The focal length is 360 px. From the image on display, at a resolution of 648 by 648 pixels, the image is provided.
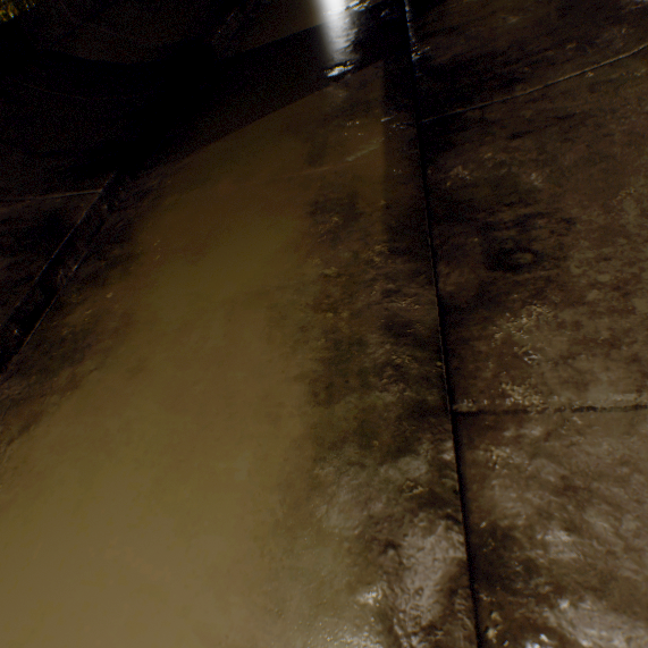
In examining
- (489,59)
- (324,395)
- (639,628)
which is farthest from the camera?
(489,59)

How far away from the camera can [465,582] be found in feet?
2.33

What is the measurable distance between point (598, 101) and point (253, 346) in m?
1.38

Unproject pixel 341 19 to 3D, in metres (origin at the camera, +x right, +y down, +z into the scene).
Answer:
(0.14, -2.55, 3.02)

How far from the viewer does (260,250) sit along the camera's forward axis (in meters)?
1.47

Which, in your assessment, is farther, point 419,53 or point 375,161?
point 419,53

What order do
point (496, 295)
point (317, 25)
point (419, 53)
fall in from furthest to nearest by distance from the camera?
point (317, 25)
point (419, 53)
point (496, 295)

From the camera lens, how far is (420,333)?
41.7 inches

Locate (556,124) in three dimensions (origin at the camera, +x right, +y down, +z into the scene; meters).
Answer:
(0.77, -0.67, 1.21)

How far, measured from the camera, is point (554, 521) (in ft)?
2.05

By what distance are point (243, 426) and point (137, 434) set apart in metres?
0.35

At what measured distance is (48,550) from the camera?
954 mm

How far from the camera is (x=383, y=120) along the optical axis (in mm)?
1840

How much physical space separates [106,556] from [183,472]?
0.25 m

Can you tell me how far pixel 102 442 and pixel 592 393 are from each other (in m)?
1.29

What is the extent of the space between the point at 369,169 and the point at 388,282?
0.69 metres

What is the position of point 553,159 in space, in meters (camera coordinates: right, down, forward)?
(0.71, -0.51, 1.13)

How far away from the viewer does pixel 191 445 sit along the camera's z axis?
103 cm

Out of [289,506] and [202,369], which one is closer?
[289,506]

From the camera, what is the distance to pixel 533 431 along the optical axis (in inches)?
28.0

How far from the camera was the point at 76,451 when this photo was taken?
1.12m

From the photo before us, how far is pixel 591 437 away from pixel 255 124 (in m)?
2.29

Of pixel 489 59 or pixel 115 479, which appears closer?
pixel 115 479
